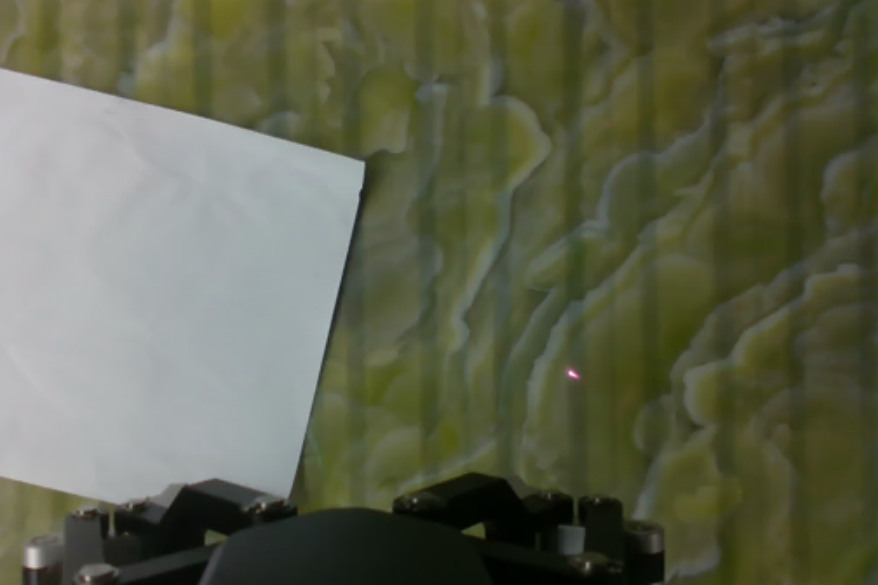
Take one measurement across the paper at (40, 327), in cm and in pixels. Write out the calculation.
Physical size ≈ 21.0 cm
Opposite edges: (6, 476), (95, 92)
Size in pixels = sqrt((95 - 6)^2 + (476 - 92)^2) = 394 px
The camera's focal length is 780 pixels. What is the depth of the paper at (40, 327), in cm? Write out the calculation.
Distance from the camera = focal length * physical size / size in pixels = 780 * 21.0 / 394 = 41.6 cm
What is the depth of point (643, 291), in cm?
42.7
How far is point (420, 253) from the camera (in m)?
0.425
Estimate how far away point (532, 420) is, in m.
0.426
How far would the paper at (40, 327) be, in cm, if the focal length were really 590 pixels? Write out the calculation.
Distance from the camera = focal length * physical size / size in pixels = 590 * 21.0 / 394 = 31.4 cm
